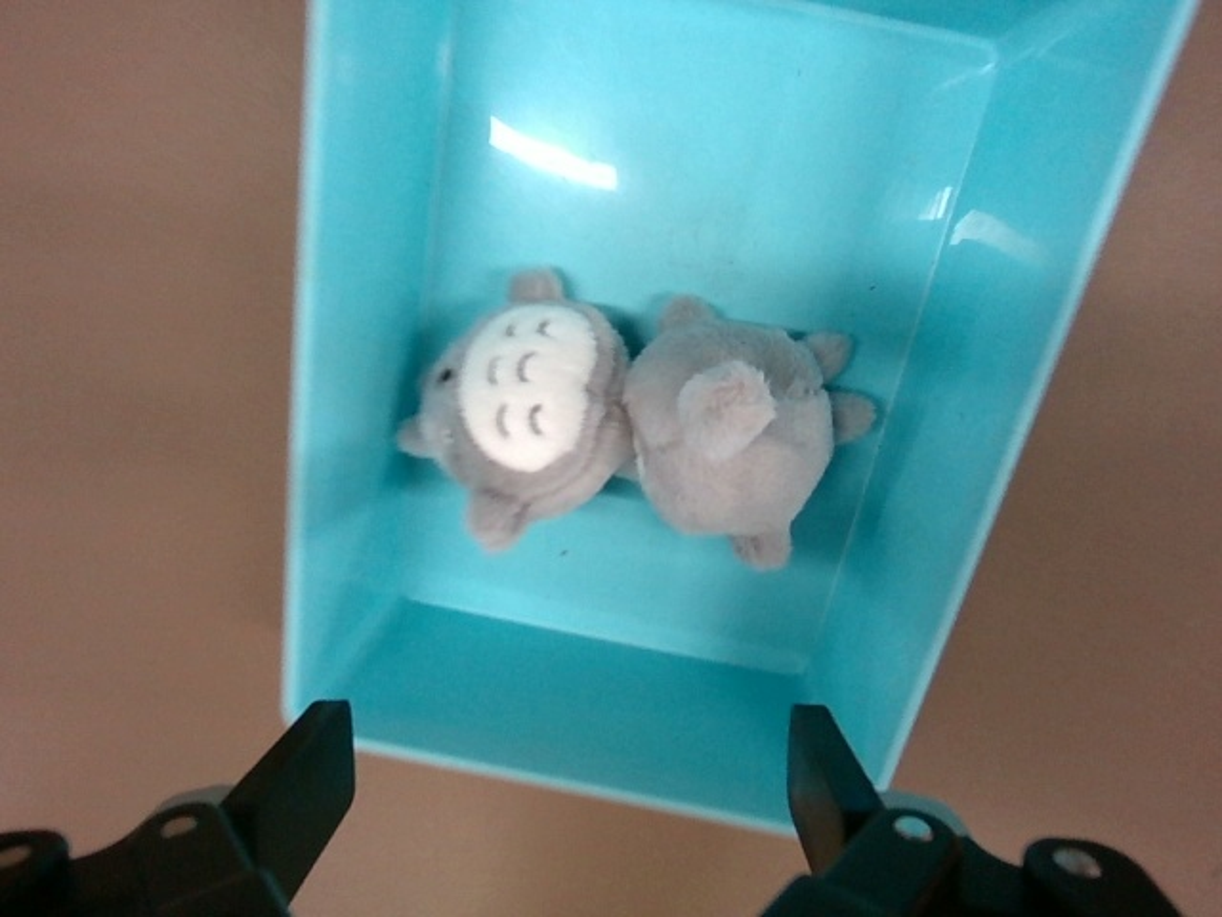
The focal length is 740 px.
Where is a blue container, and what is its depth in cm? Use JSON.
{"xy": [354, 346], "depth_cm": 28.3}
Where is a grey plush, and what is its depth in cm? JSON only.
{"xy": [736, 438], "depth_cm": 25.1}
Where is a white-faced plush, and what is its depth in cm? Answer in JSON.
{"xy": [527, 411], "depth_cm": 27.5}
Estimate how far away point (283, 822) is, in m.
0.122
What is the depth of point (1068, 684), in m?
0.382
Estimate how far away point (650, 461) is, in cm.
29.0
